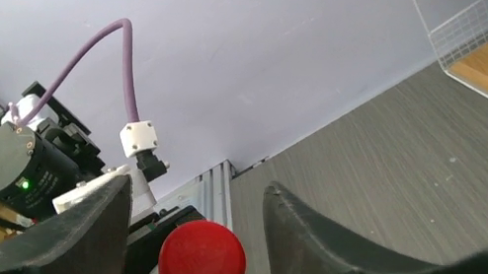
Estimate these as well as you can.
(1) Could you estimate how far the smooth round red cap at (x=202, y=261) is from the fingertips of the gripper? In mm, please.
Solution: 31 mm
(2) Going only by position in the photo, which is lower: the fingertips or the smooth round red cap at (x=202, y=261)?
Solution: the smooth round red cap at (x=202, y=261)
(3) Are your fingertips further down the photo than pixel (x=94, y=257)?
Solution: no
